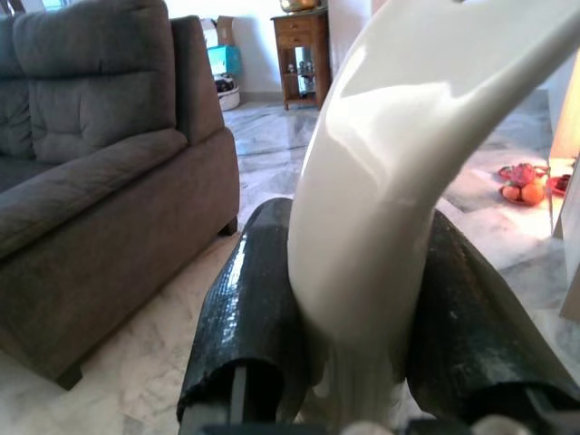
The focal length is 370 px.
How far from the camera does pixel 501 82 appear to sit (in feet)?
0.226

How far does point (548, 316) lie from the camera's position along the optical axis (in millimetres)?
1025

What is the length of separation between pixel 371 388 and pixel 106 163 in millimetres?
1053

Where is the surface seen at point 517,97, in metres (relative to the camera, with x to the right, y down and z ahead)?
(0.044, -0.022, 0.071)

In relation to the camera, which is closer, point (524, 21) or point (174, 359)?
point (524, 21)

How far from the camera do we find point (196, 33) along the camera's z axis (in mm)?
1180

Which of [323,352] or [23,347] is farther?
[23,347]

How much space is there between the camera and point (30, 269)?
853 millimetres

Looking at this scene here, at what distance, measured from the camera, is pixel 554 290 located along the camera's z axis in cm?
110.3

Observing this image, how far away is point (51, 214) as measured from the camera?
0.868m

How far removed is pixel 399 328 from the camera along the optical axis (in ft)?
0.234

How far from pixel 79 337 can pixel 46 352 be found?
0.252ft

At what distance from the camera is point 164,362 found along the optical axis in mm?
1085

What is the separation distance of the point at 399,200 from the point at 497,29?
0.037 metres

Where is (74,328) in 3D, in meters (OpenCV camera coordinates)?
(-0.555, 0.302, 0.957)

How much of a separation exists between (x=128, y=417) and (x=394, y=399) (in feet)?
3.591

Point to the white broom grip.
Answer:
[381,218]
